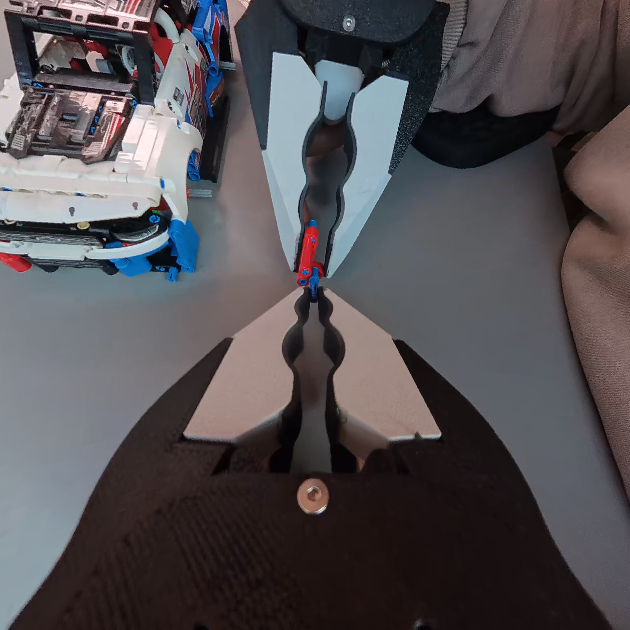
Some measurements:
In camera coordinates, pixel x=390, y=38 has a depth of 12.0 cm.
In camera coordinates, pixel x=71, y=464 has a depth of 12.4 cm.
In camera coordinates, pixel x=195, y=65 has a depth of 19.0 cm.
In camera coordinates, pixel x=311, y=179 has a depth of 21.5 cm.
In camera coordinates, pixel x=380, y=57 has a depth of 12.6 cm.
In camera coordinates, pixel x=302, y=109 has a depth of 12.9 cm.
